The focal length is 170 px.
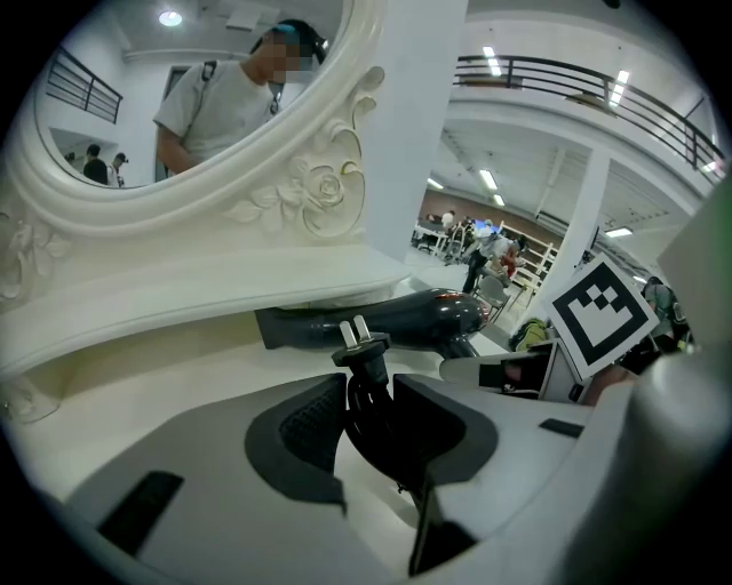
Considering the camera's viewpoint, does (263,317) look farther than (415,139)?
No

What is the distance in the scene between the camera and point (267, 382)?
0.162m

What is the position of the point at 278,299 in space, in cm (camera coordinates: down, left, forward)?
(1.0, 8.4, 15.2)

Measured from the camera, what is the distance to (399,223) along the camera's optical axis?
0.487m

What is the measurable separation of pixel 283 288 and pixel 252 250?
112 mm

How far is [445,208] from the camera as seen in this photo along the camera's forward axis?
4139 mm

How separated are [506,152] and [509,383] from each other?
373.8 centimetres

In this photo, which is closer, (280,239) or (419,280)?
(280,239)

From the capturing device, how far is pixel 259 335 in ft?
0.686

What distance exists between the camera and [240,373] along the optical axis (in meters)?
0.159

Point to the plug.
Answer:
(361,343)

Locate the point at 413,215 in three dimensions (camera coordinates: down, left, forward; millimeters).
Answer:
(-239, -148, 524)

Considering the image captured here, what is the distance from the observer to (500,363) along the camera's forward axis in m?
0.119

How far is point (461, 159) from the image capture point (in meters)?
2.891

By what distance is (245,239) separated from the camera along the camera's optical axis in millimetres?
204

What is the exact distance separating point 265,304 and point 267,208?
0.145 m

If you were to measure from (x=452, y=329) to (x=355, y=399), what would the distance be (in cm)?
13.4

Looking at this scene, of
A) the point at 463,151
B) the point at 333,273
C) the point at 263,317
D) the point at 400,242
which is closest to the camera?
the point at 263,317
